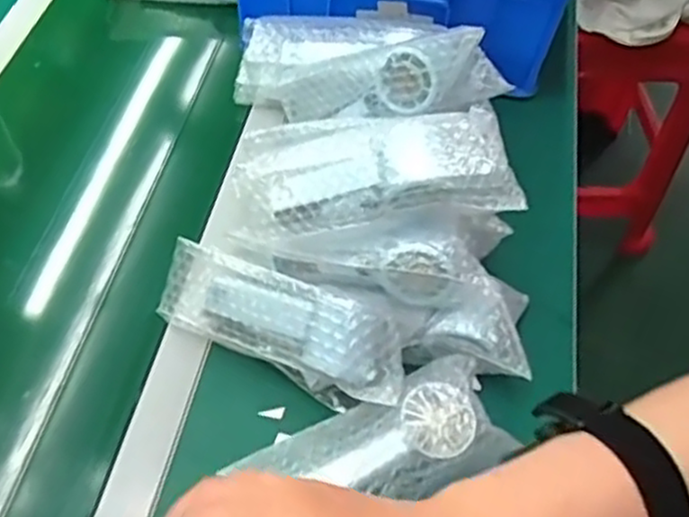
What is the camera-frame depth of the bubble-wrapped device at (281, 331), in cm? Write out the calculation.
Edge pixels: (165, 284), (403, 366)
True span across the view ≈ 19.9 cm
Apparent span = √((403 − 165)² + (366 − 284)²) = 252 px
Focal length ≈ 720 px
Depth = focal length × true span ÷ apparent span = 720 × 19.9 ÷ 252 = 56.9 cm
